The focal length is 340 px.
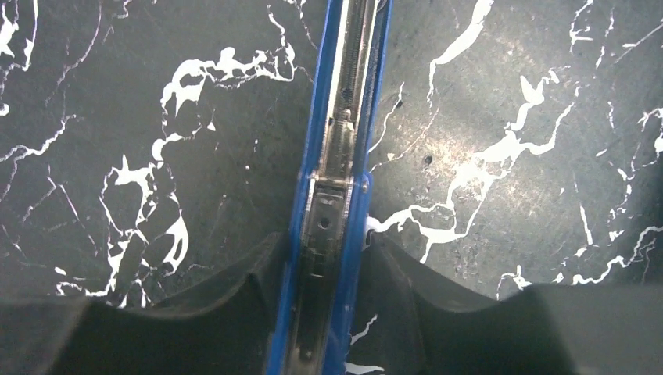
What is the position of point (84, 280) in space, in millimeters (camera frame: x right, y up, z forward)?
(-125, -45, 169)

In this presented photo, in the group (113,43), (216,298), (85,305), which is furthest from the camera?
(113,43)

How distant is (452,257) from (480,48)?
9.1 centimetres

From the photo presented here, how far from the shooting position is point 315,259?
134 millimetres

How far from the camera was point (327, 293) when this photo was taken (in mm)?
136

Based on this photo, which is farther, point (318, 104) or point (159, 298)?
point (159, 298)

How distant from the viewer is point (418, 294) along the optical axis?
0.244ft

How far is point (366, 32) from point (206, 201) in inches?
4.02

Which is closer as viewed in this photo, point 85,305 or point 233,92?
point 85,305

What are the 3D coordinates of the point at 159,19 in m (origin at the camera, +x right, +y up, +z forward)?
(-0.079, 0.078, 0.153)

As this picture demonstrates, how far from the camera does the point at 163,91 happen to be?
15.6 centimetres

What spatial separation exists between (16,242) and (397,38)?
0.693 ft

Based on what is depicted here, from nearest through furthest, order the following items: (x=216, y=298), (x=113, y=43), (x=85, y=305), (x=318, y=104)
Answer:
(x=85, y=305) → (x=216, y=298) → (x=318, y=104) → (x=113, y=43)

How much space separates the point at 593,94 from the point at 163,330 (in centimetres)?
17.3

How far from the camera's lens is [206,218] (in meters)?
0.16

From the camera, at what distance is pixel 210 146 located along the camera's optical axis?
0.16 m

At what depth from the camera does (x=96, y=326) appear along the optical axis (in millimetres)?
37

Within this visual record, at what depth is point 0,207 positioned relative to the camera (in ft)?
0.56

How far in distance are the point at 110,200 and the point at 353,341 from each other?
0.14 m

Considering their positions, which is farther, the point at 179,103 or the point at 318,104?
the point at 179,103

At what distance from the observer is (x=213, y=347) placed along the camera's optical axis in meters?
0.07

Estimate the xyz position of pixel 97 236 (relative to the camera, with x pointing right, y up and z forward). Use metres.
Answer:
(-0.116, -0.022, 0.166)

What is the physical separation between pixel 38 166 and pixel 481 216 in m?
0.21
